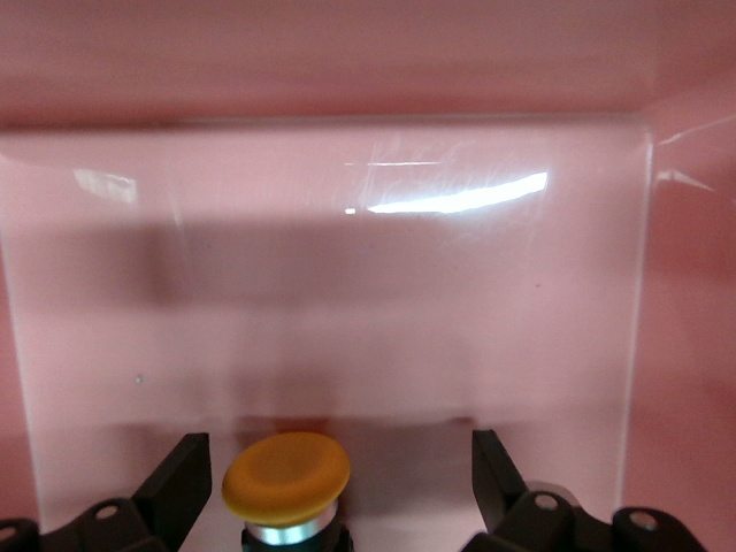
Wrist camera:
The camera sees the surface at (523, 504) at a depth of 10.4cm.
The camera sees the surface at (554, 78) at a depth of 10.4cm.
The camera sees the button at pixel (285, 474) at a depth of 13.8cm.
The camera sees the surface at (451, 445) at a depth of 15.8cm.
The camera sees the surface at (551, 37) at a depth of 8.2cm.
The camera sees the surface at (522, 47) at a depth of 8.7cm.
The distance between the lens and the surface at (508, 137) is 13.8cm.
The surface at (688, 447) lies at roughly 12.2cm from the camera.
